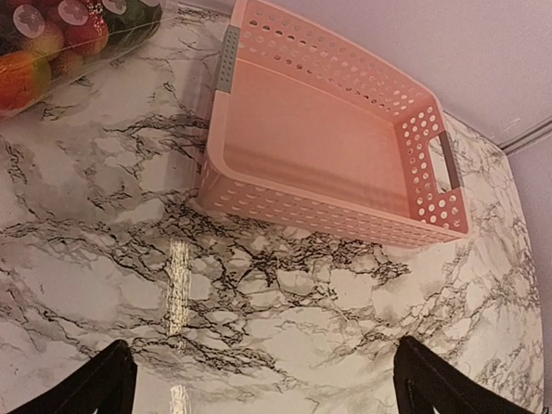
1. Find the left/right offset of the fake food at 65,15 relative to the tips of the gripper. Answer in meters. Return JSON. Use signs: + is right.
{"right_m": -0.148}
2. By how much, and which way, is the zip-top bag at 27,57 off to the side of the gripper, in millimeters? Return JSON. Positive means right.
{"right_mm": -164}
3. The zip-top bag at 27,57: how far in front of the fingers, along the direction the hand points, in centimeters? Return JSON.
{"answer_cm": 12.3}
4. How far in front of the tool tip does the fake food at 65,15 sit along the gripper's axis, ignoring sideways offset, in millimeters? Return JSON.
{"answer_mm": 154}
